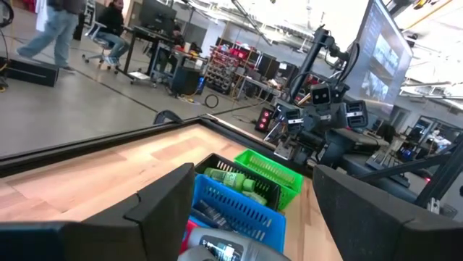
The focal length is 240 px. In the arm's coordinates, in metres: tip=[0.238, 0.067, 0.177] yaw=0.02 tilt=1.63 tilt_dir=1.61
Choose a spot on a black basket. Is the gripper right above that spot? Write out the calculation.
Black basket: at (268, 188)
Going straight down, the gripper lands: below the picture
Offset right in the picture ~ 0.117 m
Offset up in the picture ~ 0.296 m
Picture right, in the arm's axes = (cos(yaw), sin(yaw)) = (cos(0.02), sin(0.02)) = (1.000, 0.020)
Picture up, in the arm's axes = (-sin(yaw), cos(yaw)) = (-0.020, 1.000)
Move = offset right * picture right + offset up * picture up = 0.117 * (1.000, 0.020) + 0.296 * (-0.020, 1.000) = (0.111, 0.298) m
New position = tip + move = (0.238, 0.067) + (0.111, 0.298) = (0.349, 0.365) m
Distance to move = sqrt(0.111**2 + 0.298**2) = 0.318 m
Lined up (within 0.02 m)? 0.318 >= 0.02, so no
